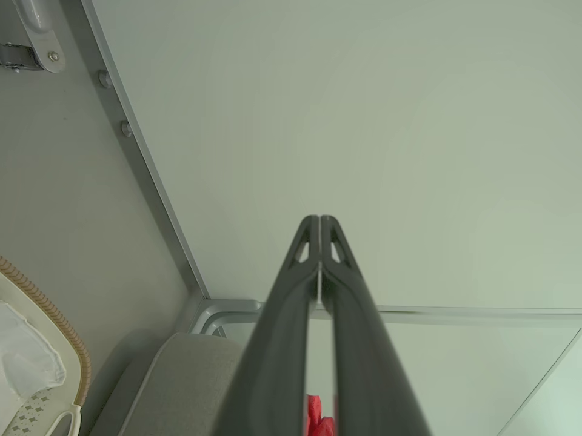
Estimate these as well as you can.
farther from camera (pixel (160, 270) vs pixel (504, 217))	pixel (160, 270)
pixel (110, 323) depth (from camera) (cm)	67.5
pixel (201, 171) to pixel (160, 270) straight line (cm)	34.4
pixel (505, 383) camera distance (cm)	101.0
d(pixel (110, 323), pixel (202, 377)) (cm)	24.8
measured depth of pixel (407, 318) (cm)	87.3
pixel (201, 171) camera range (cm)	68.3
